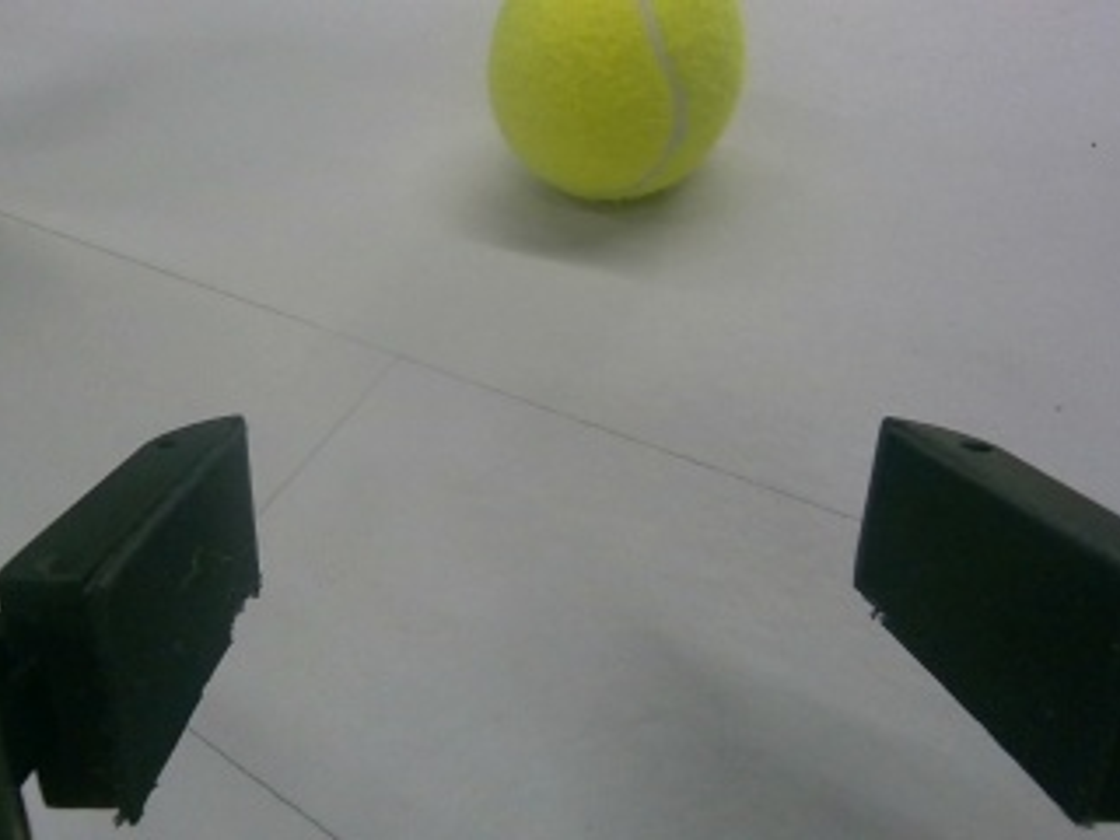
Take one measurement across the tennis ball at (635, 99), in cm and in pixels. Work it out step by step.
True span ≈ 6.1 cm
Opposite edges: (491, 99), (736, 99)
Span in the image = 736 − 491 = 245 px
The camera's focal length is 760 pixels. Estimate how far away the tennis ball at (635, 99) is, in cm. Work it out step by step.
Depth = focal length × true span ÷ span in the image = 760 × 6.1 ÷ 245 = 18.9 cm
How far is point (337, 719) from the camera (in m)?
0.13
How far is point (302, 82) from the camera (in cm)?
29.8
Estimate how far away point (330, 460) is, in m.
0.17
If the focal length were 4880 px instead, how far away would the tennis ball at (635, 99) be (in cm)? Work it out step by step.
Depth = focal length × true span ÷ span in the image = 4880 × 6.1 ÷ 245 = 121.5 cm
